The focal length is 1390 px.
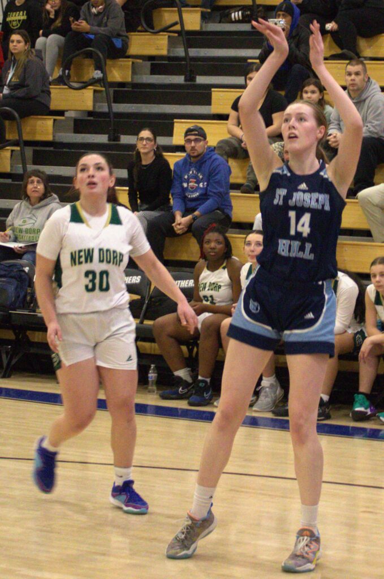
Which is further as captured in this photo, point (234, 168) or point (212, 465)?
point (234, 168)

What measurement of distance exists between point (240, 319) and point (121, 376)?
0.94 meters

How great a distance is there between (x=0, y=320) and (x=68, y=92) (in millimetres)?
5231

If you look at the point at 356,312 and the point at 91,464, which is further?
the point at 356,312

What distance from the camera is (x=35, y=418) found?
9373 millimetres

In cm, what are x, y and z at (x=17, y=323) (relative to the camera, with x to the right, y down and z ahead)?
(-145, 28, 1153)

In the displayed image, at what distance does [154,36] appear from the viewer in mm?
16819

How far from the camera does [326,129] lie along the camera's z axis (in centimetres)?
525

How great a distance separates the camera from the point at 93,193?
5918 mm

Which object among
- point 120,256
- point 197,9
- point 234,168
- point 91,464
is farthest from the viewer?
point 197,9

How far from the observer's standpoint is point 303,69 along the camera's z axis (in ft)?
43.1

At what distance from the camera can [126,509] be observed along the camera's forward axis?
20.1 feet

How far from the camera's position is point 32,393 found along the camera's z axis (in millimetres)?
10841

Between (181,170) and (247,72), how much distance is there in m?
1.23

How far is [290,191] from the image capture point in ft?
16.6

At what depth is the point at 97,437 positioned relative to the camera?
28.1ft

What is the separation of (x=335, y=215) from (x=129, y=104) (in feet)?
37.3

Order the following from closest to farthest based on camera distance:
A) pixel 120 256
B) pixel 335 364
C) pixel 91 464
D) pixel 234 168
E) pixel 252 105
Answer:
pixel 252 105, pixel 120 256, pixel 91 464, pixel 335 364, pixel 234 168

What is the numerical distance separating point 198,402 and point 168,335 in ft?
2.20

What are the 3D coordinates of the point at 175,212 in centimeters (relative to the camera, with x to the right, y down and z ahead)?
(-15, -67, 1216)

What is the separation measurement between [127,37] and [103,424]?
7763 mm

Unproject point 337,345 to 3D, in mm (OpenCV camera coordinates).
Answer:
(1072, 409, 10209)

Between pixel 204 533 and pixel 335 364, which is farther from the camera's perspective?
pixel 335 364
